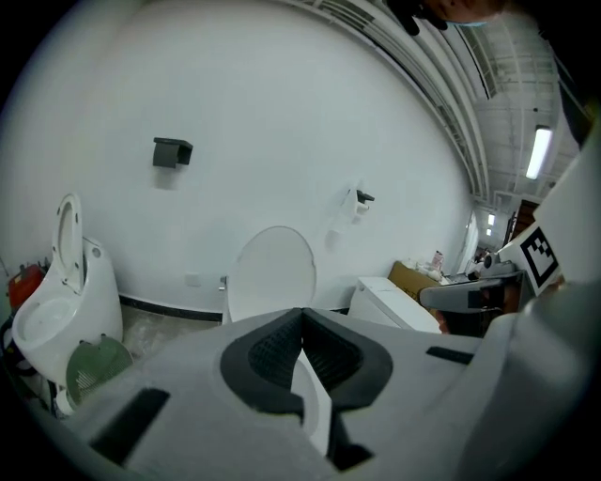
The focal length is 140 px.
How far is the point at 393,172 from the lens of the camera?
101.7 cm

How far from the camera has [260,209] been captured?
77.3cm

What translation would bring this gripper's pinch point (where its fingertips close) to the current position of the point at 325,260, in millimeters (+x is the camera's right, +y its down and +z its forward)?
(179, 106, 930)

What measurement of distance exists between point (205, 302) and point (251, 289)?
0.61m

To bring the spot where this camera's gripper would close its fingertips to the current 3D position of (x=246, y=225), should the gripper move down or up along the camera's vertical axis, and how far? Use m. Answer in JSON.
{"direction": "up", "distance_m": 0.130}

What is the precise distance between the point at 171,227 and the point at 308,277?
2.578 ft

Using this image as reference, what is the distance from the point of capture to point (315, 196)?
2.822ft

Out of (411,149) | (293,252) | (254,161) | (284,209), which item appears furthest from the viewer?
(411,149)

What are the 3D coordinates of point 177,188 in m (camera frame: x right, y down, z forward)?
(-0.643, -0.269, 0.586)

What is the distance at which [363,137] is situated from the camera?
2.738ft

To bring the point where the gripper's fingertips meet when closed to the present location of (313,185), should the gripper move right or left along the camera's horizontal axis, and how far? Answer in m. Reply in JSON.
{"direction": "right", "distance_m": 0.070}

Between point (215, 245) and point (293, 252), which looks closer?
point (293, 252)

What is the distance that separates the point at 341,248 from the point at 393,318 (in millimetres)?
604

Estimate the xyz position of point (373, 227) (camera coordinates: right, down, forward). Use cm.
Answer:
(61.1, -9.7, 111.0)

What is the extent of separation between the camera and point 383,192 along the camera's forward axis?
103.5 centimetres

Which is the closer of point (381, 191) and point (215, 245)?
point (215, 245)

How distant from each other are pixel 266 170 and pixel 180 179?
1.521 feet

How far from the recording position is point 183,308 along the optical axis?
767mm

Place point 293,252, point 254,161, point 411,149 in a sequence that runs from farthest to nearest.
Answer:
point 411,149 > point 254,161 > point 293,252

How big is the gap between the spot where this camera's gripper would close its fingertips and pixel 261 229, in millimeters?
748

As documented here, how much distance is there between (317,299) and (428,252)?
1.90 meters

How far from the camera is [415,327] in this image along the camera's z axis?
60.3 cm

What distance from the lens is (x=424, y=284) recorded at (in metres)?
1.03

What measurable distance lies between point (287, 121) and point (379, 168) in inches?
29.93

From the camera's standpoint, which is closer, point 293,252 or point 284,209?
point 293,252

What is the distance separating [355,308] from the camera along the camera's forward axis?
3.490 ft

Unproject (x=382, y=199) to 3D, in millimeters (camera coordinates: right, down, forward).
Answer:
(680, -329, 1055)
